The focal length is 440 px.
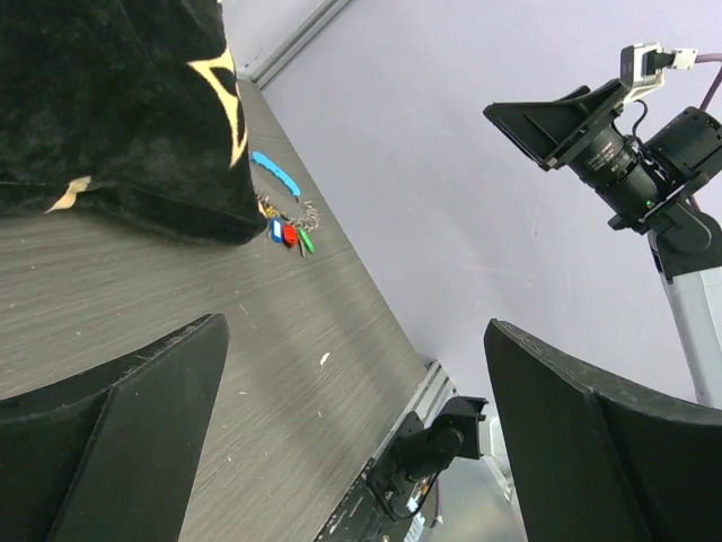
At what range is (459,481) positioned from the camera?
0.78 metres

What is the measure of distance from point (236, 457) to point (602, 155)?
0.49 metres

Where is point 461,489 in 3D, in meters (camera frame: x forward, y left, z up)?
(0.773, -0.177, -0.380)

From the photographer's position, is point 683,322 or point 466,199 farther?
point 466,199

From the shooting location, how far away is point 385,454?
644 mm

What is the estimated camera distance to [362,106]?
90.6 centimetres

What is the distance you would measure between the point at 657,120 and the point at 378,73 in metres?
0.50

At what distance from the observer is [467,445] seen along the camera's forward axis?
59.5 cm

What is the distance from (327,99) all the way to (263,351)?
0.60 metres

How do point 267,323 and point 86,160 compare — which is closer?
point 86,160

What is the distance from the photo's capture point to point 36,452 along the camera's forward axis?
0.06 m

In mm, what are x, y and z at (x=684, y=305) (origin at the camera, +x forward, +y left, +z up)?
(465, -343, -34)

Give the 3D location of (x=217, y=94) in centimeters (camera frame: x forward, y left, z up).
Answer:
(43.7, 14.3, 17.8)

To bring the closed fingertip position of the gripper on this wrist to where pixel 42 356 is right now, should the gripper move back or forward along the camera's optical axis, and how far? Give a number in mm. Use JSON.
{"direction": "forward", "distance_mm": 211}

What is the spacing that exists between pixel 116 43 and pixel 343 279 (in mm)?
541

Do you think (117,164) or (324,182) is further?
(324,182)

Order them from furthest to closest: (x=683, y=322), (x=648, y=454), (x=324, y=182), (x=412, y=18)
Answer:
(x=324, y=182)
(x=412, y=18)
(x=683, y=322)
(x=648, y=454)

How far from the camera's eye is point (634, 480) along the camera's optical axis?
6.8 cm

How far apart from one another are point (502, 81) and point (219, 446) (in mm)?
746

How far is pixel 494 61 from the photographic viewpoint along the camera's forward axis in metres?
0.80

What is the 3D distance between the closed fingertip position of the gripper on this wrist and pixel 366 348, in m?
0.62

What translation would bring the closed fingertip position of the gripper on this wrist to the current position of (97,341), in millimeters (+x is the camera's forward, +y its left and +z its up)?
(254, 241, -46)

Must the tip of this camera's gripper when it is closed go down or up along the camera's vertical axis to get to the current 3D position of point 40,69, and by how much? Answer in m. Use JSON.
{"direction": "up", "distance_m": 0.158}

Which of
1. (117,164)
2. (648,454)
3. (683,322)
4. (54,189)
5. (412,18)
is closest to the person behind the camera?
(648,454)

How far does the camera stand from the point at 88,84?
1.092 feet

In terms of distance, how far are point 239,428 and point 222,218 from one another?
24.3 centimetres

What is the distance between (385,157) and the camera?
0.91 m
